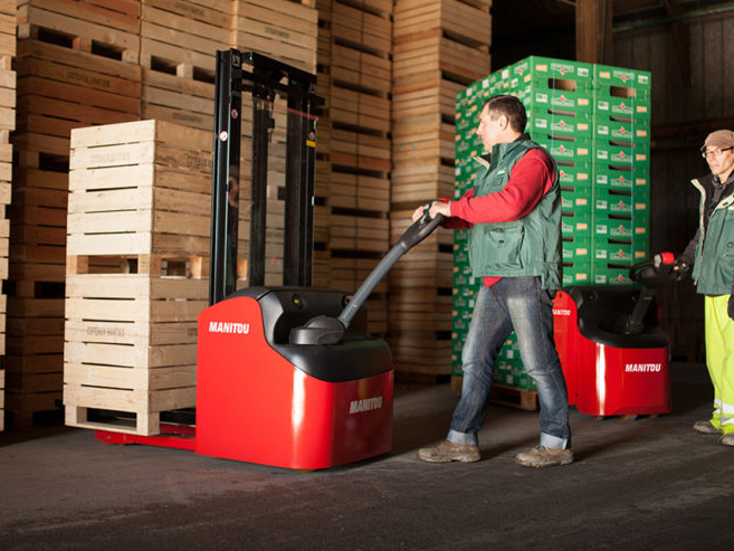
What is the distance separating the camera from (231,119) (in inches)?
176

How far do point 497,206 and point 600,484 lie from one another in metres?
1.51

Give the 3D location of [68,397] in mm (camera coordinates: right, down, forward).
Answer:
(-1883, 768, 4946)

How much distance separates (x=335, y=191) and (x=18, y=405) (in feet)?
13.8

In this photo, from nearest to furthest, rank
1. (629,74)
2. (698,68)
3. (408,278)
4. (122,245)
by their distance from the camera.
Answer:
(122,245) → (629,74) → (408,278) → (698,68)

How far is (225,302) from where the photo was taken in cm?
421

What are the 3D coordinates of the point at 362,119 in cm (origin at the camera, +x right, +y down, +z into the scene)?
(-5, -177, 883)

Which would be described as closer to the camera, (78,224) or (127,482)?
(127,482)

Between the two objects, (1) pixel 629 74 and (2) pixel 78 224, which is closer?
(2) pixel 78 224

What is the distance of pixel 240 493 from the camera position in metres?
3.71

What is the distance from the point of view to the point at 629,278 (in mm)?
6453

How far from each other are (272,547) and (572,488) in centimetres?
170

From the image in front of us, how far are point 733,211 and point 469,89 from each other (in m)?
3.13

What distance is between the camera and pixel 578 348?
6215mm

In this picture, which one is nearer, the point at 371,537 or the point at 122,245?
the point at 371,537

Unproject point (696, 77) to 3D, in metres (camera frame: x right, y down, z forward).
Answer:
(6.10, -3.66, 14.49)

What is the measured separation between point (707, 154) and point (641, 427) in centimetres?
204

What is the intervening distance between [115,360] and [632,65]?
13.3m

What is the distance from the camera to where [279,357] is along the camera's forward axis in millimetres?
4019

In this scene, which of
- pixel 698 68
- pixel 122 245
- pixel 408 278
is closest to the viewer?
pixel 122 245

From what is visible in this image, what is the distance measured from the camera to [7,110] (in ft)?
15.8

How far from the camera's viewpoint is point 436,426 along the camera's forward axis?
19.0 feet

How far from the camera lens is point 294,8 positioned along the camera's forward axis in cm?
707
